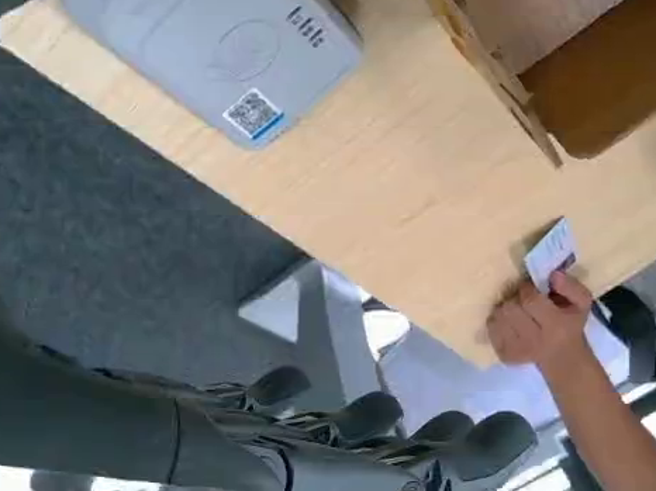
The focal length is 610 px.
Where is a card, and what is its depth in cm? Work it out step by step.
Location: (549, 255)
Edges: (531, 281), (572, 232)
Size in the image = √((572 - 531)² + (281 - 232)²) = 64 px
Actual size ≈ 5.8 cm
Depth = focal length · actual size / size in the image = 610 · 5.8 / 64 = 55.3 cm
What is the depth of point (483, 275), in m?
0.56
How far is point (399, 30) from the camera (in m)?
0.34
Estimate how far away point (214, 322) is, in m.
1.71
